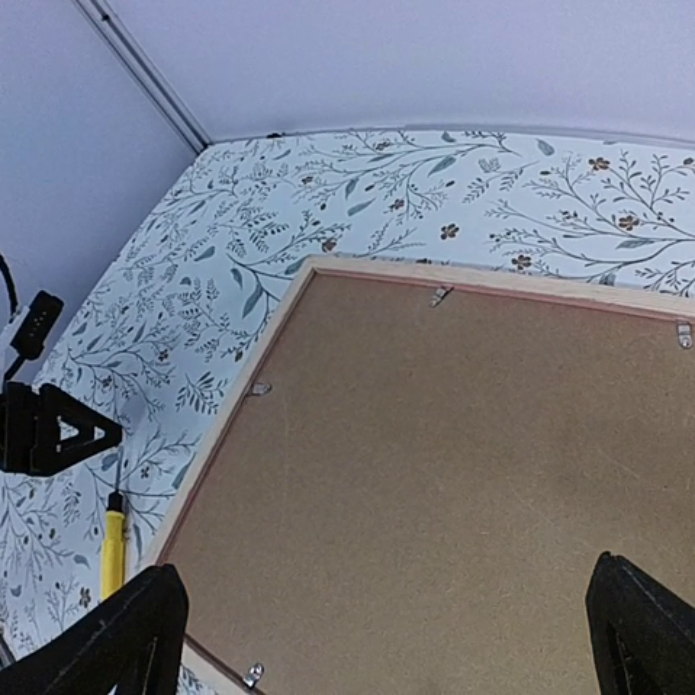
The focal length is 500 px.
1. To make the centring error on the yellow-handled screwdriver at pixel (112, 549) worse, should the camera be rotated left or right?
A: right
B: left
A
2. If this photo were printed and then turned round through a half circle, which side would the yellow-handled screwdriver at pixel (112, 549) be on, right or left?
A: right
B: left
A
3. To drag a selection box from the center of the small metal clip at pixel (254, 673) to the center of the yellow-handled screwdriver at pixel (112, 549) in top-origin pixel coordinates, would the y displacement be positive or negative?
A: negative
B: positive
A
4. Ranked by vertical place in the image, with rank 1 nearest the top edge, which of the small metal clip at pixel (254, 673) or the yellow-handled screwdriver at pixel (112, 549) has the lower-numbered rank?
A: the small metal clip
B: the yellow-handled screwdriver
B
